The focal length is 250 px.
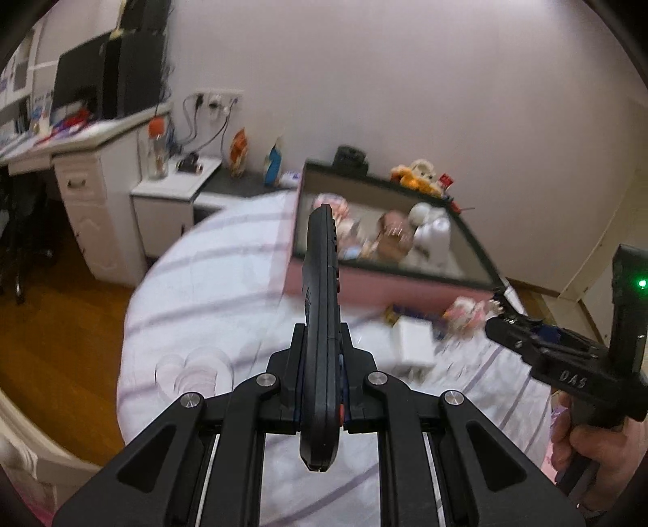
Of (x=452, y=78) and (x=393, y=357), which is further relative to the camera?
(x=452, y=78)

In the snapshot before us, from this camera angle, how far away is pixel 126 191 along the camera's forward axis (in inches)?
29.35

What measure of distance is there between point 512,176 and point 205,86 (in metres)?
1.731

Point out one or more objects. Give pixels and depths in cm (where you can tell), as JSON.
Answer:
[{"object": "white desk", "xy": [97, 162]}, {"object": "box", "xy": [365, 284], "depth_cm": 24.0}, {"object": "black remote control", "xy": [321, 284]}, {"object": "white charger", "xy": [413, 345], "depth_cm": 21.6}]

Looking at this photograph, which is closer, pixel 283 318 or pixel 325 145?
pixel 283 318

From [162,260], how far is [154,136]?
32.24 inches

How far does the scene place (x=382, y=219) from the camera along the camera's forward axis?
33.9cm

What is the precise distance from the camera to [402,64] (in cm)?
78.0

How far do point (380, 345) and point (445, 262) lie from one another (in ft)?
0.683

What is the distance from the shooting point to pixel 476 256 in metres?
0.325

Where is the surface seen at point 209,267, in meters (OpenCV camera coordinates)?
(-0.114, 0.001, 0.245)

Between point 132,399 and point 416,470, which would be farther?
point 132,399

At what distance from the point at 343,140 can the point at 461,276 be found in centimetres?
93.0

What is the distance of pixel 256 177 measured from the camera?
1.080 m

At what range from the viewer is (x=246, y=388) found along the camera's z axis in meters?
0.069

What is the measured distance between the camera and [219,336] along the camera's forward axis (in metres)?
0.194

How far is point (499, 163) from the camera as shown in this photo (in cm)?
105.6

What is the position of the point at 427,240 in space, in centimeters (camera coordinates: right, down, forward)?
(16.1, -3.8, 33.9)
